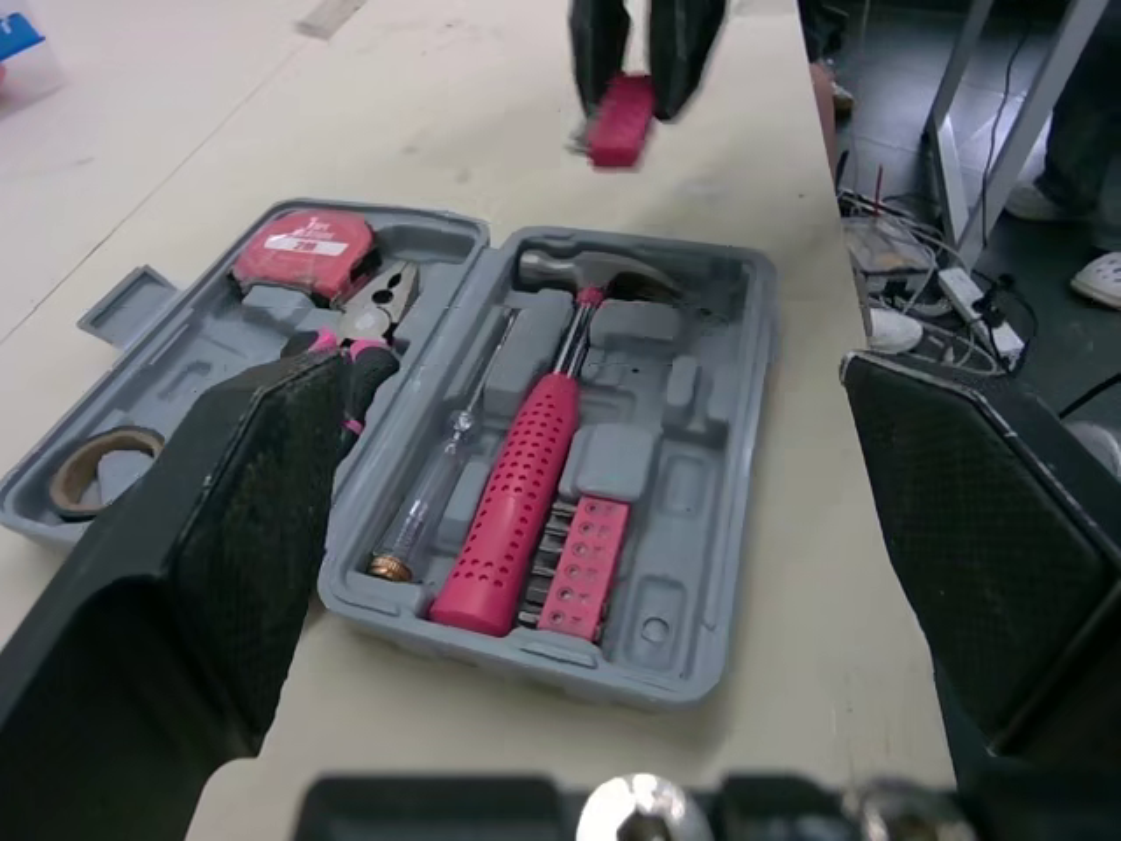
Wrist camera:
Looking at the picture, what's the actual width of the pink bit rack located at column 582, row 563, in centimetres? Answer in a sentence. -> For the pink bit rack located at column 582, row 563, the width is 1.6cm.
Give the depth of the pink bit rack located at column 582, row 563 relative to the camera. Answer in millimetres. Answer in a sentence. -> The pink bit rack located at column 582, row 563 sits 203mm from the camera.
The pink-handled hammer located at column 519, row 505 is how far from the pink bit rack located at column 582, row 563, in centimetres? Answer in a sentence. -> Between the pink bit rack located at column 582, row 563 and the pink-handled hammer located at column 519, row 505, the distance is 2.7cm.
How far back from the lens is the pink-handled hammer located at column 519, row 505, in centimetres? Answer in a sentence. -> The pink-handled hammer located at column 519, row 505 is at a depth of 21.3cm.
